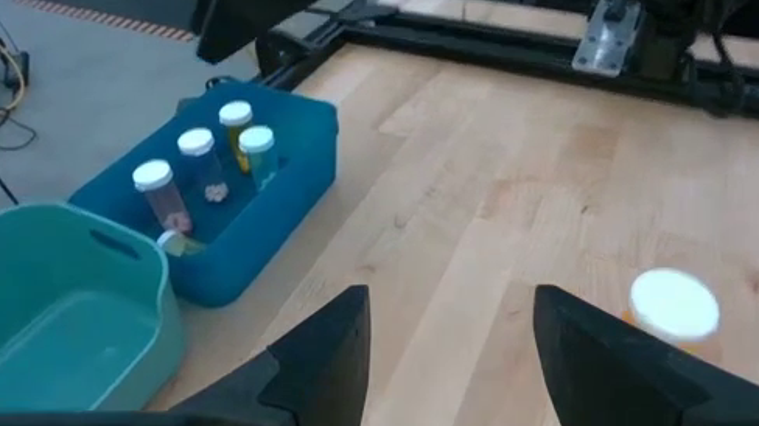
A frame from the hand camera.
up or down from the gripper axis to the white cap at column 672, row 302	down
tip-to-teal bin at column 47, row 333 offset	25.8 centimeters left; 13.3 centimeters down; 19.7 centimeters forward
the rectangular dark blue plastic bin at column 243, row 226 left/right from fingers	12.1 centimeters left
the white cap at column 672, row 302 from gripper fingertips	20.9 centimeters
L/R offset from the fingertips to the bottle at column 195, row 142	17.8 centimeters left
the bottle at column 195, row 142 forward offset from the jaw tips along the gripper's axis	29.3 centimeters
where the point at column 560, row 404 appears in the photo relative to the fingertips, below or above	below
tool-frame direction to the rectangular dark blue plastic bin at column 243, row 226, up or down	down
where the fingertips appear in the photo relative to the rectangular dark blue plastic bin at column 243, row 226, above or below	below
